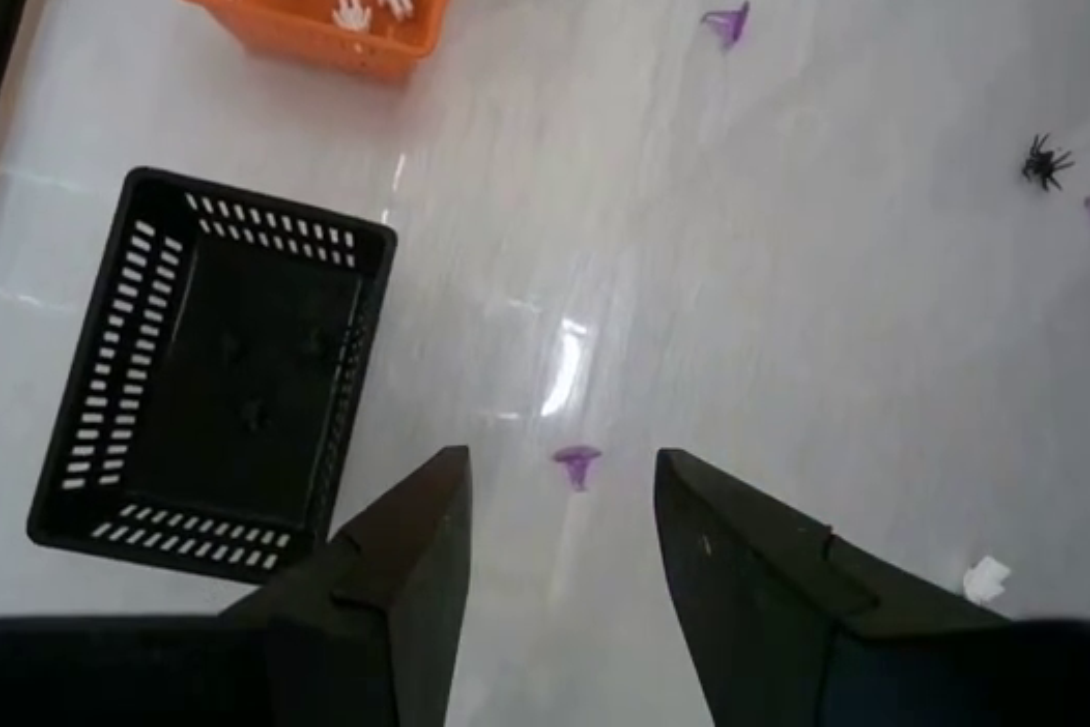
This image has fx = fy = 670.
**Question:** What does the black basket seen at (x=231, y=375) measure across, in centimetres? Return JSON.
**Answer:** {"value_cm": 11.1}

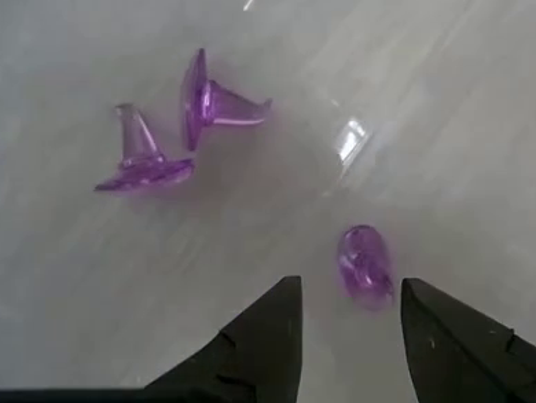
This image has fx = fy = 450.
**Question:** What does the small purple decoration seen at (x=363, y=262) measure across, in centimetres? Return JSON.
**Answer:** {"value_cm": 1.5}

